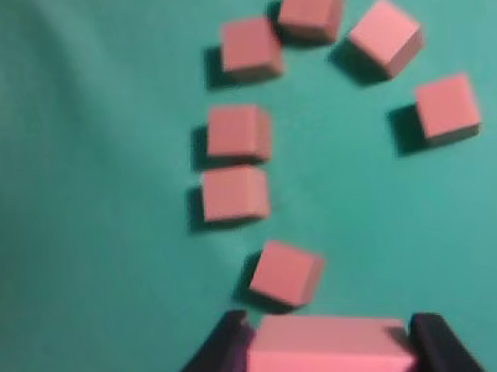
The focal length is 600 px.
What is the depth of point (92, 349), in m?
0.400
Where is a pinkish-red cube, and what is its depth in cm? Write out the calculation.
Location: (250, 45)
Opposite edges: (245, 18), (255, 79)
Span in pixels = sqrt((255 - 245)^2 + (79 - 18)^2) = 62 px
True span ≈ 3.8 cm
Depth = focal length * true span / span in pixels = 600 * 3.8 / 62 = 36.8 cm
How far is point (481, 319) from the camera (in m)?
0.347
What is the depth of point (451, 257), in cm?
35.6
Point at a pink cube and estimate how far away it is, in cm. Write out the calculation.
Location: (387, 33)
Opposite edges: (365, 15), (412, 57)
Span in pixels = sqrt((412 - 365)^2 + (57 - 15)^2) = 63 px
True span ≈ 3.8 cm
Depth = focal length * true span / span in pixels = 600 * 3.8 / 63 = 36.2 cm
